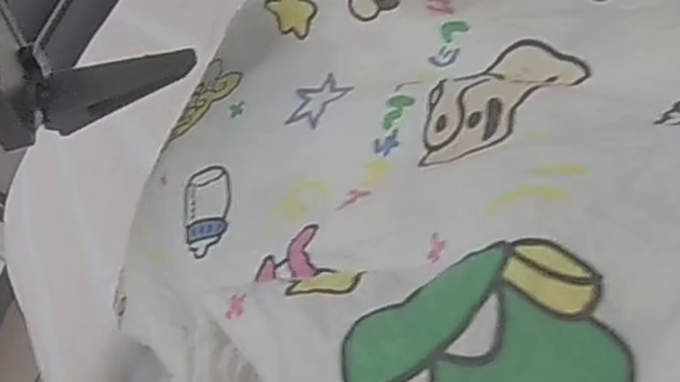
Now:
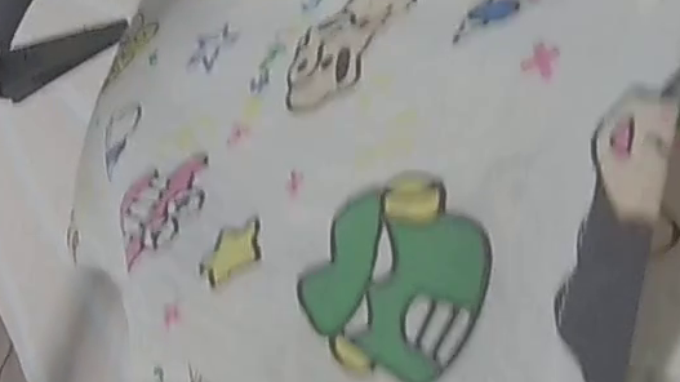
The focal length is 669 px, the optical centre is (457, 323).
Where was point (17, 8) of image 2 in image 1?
[86, 29]
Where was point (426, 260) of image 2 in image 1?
moved
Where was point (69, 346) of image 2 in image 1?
out of view
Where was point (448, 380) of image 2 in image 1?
moved
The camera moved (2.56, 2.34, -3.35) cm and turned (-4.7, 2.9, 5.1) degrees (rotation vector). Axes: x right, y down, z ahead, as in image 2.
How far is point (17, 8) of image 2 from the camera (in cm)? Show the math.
Same point in image 1: (86, 29)
Lens distortion: too large to triangulate
Depth by eye ≈ 174.3 cm
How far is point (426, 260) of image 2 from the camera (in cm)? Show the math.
Same point in image 1: it moved, so can't triangulate
Depth by eye ≈ 13.6 cm
